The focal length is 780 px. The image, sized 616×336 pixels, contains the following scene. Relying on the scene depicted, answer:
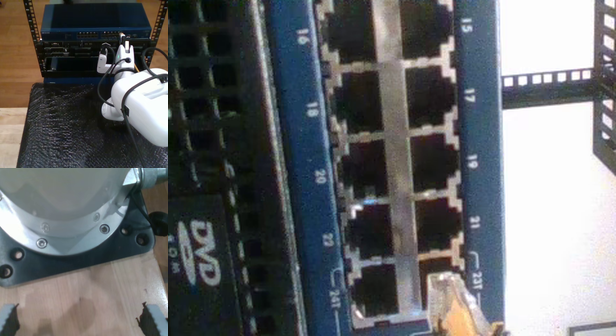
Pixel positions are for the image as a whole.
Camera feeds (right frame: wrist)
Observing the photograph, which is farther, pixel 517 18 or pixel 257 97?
pixel 517 18

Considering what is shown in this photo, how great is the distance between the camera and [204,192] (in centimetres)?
14.9

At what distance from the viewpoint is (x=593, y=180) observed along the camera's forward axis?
4174 millimetres

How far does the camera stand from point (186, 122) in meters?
0.144

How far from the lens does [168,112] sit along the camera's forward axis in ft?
0.469

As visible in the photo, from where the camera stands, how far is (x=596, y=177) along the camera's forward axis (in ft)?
13.682

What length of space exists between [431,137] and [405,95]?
10 mm

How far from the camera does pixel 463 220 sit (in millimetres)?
168

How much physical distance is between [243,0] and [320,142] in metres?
0.032

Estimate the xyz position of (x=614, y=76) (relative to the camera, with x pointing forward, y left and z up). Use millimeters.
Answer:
(579, -167, 69)

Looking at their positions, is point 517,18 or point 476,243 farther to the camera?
point 517,18

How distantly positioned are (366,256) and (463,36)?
5.1 cm

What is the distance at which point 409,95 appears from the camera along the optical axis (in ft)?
0.522

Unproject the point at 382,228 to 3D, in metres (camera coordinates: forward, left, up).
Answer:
(0.167, 0.002, -0.013)

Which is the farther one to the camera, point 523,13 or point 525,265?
point 525,265

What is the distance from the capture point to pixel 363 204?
0.165m
